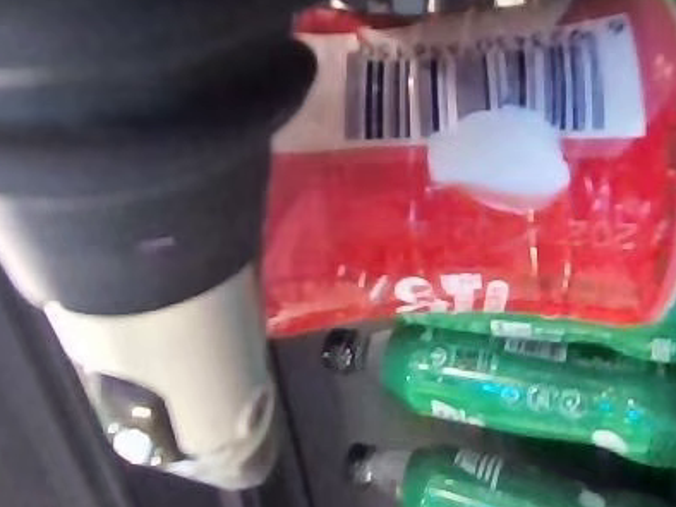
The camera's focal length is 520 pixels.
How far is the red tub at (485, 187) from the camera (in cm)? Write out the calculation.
Real span ≈ 5.6 cm
Opposite edges: (481, 12), (489, 310)
Span in pixels = sqrt((489 - 481)^2 + (310 - 12)^2) = 298 px
Depth = focal length * real span / span in pixels = 520 * 5.6 / 298 = 9.8 cm
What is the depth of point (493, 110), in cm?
9.1
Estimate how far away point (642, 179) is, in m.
0.087
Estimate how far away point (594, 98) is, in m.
0.088
